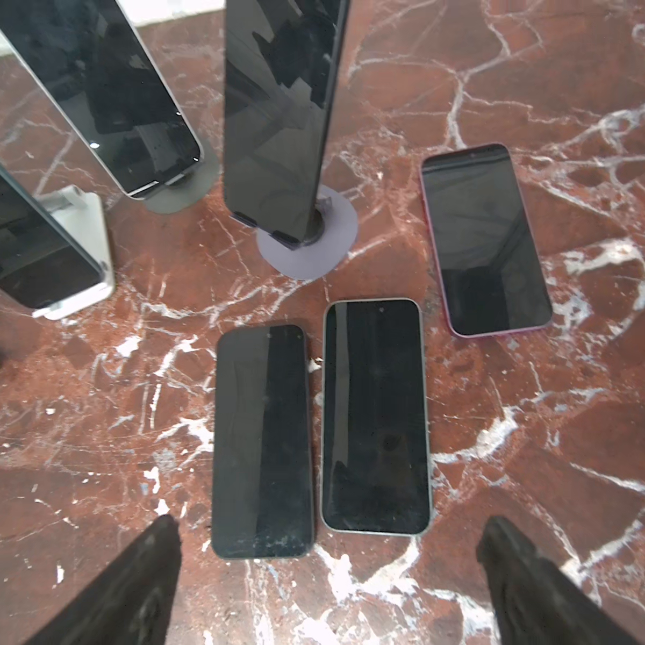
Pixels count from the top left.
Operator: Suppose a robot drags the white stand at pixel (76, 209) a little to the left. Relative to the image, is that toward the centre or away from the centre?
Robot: Away from the centre
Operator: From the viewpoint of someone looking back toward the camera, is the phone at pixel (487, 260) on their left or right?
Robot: Left
